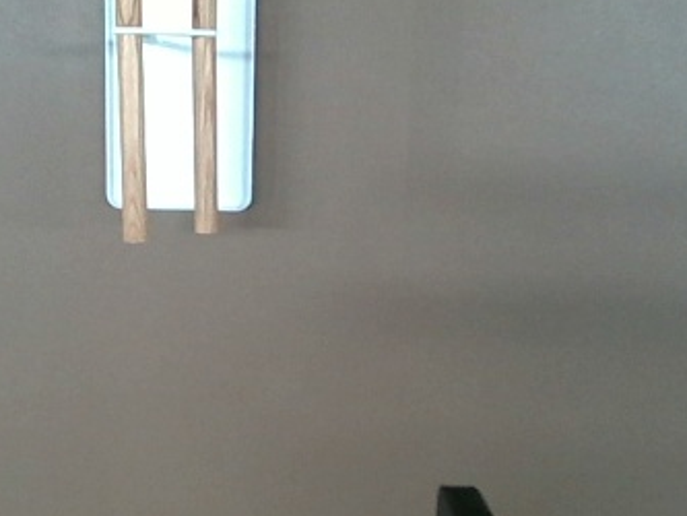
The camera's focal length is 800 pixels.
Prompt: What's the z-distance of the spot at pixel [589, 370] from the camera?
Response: 0.634 m

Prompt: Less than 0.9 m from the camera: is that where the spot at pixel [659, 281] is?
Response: yes

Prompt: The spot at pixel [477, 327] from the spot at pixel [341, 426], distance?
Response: 0.129 m

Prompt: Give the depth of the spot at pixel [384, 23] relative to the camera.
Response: 0.567 m

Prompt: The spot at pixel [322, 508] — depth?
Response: 0.641 m

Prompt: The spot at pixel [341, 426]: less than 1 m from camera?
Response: yes

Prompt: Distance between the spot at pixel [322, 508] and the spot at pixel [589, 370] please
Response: 0.231 m

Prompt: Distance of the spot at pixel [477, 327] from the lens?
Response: 0.620 m

